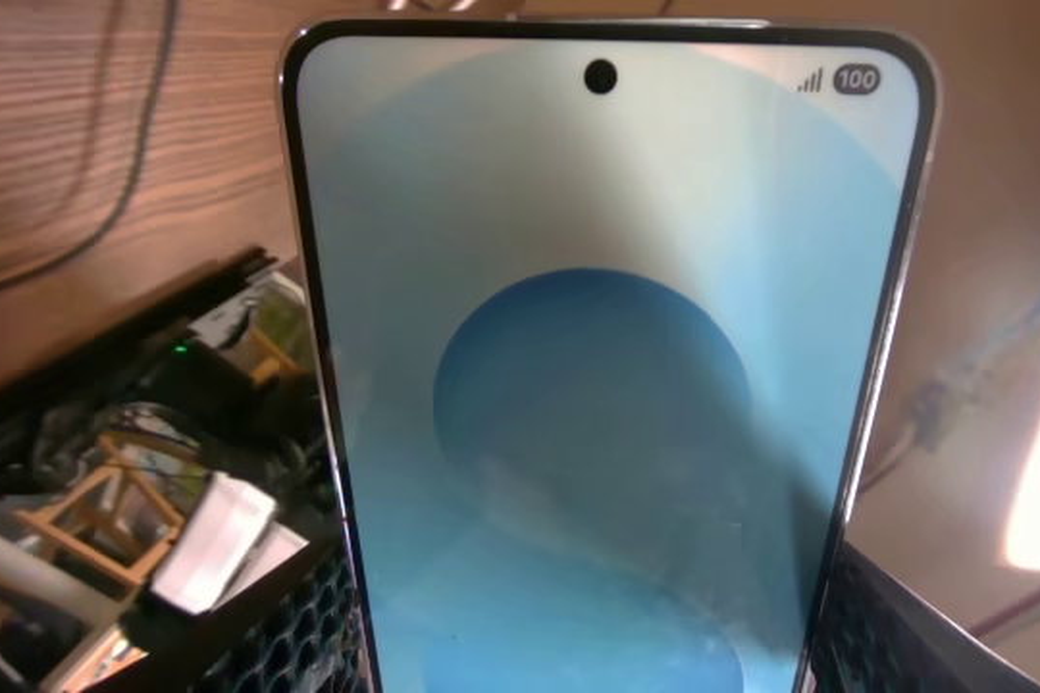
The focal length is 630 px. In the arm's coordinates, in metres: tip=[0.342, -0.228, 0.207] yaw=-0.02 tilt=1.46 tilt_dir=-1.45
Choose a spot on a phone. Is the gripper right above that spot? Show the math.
Phone: pixel (607, 199)
Spot straight below the gripper: (582, 569)
Error right in the picture ≈ 0.046 m
Error up in the picture ≈ 0.010 m
Picture right, in the arm's axes = (cos(yaw), sin(yaw)) = (cos(-0.02), sin(-0.02)) = (1.000, -0.020)
Picture up, in the arm's axes = (-sin(yaw), cos(yaw)) = (0.020, 1.000)
Move = error right × picture right + error up × picture up = 0.046 × (1.000, -0.020) + 0.010 × (0.020, 1.000) = (0.046, 0.009) m
Target = tip + move = (0.342, -0.228) + (0.046, 0.009) = (0.388, -0.219) m
Distance to move = √(0.046² + 0.009²) = 0.047 m
Lined up (within 0.02 m)? 0.047 ≥ 0.02, so no
